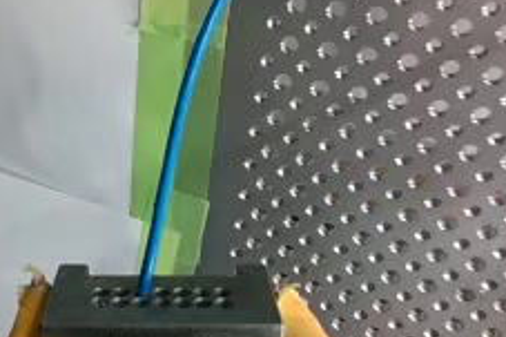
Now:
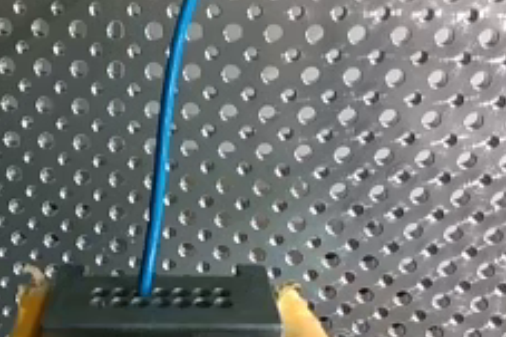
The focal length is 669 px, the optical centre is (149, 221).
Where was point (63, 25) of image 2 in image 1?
[479, 71]
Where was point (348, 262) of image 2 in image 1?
out of view
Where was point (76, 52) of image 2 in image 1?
[485, 100]
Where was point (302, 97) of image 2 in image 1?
out of view
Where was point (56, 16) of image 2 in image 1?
[474, 61]
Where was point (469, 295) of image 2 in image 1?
out of view
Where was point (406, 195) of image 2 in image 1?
out of view
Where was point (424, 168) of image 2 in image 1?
out of view
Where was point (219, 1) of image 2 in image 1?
out of view
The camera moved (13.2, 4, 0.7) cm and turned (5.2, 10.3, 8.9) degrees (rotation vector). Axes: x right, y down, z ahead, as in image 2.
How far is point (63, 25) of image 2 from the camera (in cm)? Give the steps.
Same point in image 1: (479, 71)
Lens distortion: small
Corrected for the turn = (479, 71) rotated by (-5.2, -10.3, -8.9) degrees = (316, 105)
Shift in x = 316 - 63 = 253 px
Pixels from centre = 316 - 149 = 167 px
Depth = (focal length * move right - pixels from centre * move ahead) / shift = (669 * 13.2 - 167 * 0.7) / 253 = (8830.8 - 116.9) / 253 = 8713.9 / 253 = 34.4 cm
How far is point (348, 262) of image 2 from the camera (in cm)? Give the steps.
Same point in image 1: out of view, so can't triangulate
Depth by eye ~ 37.0 cm
